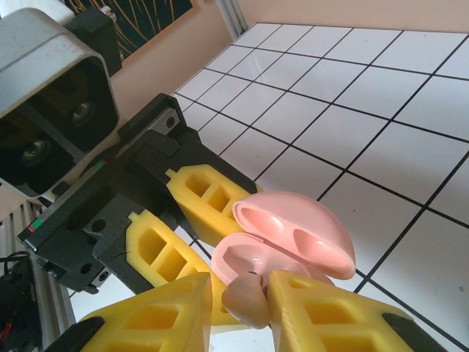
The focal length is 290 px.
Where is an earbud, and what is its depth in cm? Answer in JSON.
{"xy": [245, 297], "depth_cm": 8.9}
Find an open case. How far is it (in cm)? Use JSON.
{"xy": [293, 235], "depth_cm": 10.3}
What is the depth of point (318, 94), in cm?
48.9
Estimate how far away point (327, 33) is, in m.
0.597
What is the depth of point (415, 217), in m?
0.302
